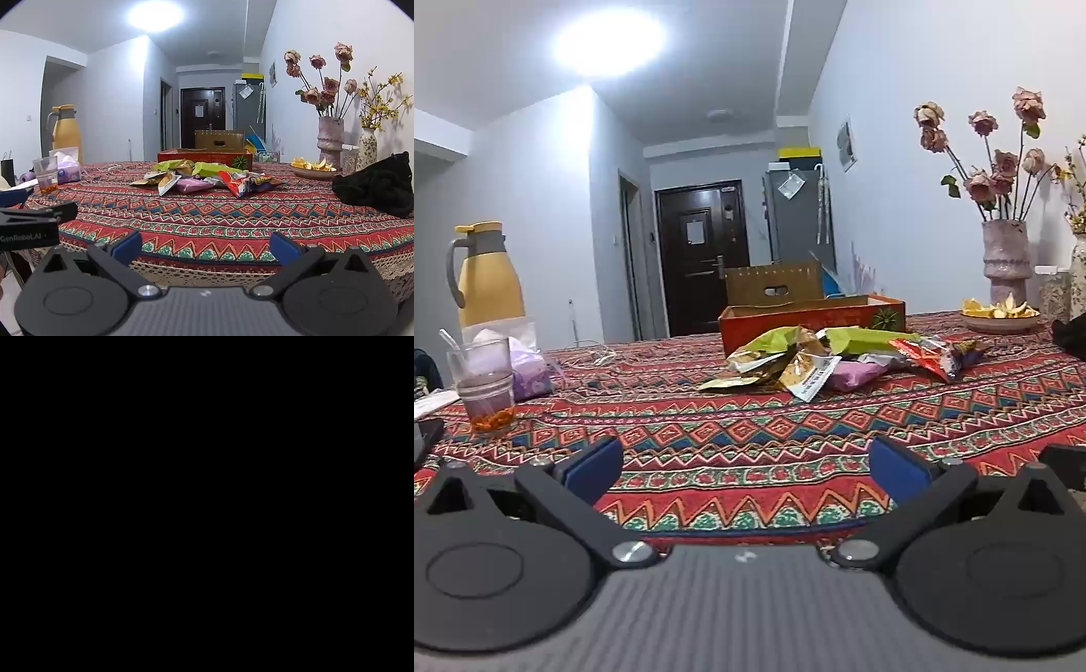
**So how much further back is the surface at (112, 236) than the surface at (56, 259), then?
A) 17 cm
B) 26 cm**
A

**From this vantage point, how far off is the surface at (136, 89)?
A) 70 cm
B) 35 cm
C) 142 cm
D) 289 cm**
D

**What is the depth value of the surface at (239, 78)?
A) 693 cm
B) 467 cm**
B

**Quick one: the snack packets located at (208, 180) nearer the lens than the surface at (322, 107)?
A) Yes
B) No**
A

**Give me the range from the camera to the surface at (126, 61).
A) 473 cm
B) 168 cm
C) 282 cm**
C

